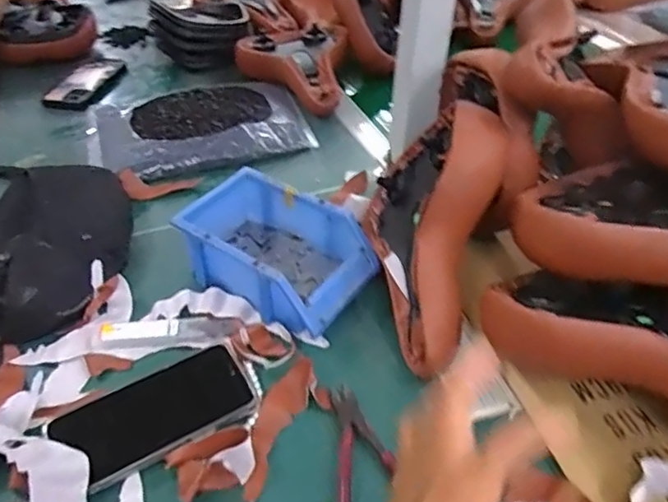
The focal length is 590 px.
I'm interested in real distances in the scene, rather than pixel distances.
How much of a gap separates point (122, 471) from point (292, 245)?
28.2 cm

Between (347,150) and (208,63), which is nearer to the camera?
(347,150)

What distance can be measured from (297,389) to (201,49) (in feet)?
2.405

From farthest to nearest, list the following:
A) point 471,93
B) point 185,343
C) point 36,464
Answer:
point 471,93 > point 185,343 > point 36,464

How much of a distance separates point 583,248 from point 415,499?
0.836 ft

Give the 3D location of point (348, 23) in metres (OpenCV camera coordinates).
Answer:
(0.024, -0.373, 0.950)

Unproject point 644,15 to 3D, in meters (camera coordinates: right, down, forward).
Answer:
(0.622, -0.475, 1.210)

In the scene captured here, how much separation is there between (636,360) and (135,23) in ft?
3.806

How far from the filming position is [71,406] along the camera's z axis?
50.4 centimetres

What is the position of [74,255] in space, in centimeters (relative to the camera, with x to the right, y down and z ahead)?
(-28.3, 0.5, 62.0)

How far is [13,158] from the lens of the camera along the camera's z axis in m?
0.798

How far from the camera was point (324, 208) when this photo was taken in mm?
602

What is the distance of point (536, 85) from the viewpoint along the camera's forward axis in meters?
0.479

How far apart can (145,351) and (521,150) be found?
1.320ft

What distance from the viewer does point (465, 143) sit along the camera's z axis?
0.511m

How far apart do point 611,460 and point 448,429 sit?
0.204m

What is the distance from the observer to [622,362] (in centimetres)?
45.0

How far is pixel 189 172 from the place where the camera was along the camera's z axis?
2.545 feet

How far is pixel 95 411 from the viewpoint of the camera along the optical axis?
1.605 ft

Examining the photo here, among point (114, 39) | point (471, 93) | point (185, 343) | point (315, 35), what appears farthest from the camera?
point (114, 39)

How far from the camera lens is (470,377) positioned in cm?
36.5

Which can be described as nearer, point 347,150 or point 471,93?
point 471,93
